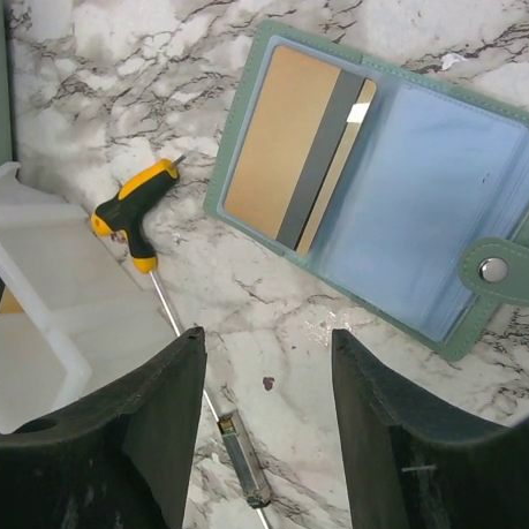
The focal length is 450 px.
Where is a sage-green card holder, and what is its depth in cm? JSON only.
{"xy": [413, 189], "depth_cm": 19.3}
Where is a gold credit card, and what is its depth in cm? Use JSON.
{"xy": [310, 110], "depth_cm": 20.8}
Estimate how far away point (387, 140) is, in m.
0.19
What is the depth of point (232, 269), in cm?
26.5
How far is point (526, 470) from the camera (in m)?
0.04
